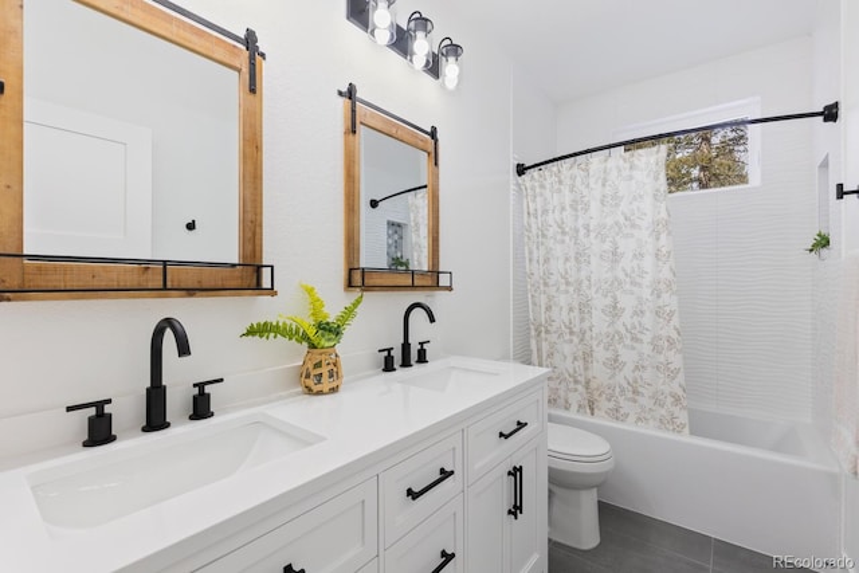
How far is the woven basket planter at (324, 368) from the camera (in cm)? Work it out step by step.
Edge pixels: (321, 348), (321, 394)
Physical span ~ 14.0 cm
Span in pixels = 394 - 348 = 46 px
Focal length ~ 400 px
Distance from the camera = focal length * physical span / span in pixels = 400 * 14.0 / 46 = 121.7 cm
